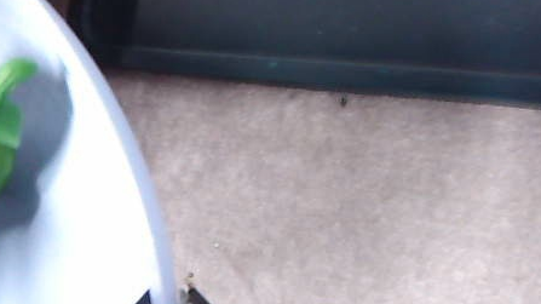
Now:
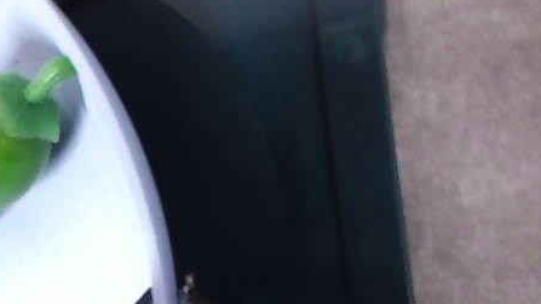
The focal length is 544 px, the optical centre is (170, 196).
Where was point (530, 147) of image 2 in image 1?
out of view
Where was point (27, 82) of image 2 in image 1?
moved
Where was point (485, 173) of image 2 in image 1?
out of view
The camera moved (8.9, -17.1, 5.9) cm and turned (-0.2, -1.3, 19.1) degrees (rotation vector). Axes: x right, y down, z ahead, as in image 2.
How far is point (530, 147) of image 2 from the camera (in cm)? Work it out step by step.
Match in image 1: out of view, so can't triangulate
Depth ~ 10.6 cm
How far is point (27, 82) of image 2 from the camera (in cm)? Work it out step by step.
Match in image 1: it moved, so can't triangulate
Depth ~ 12.9 cm
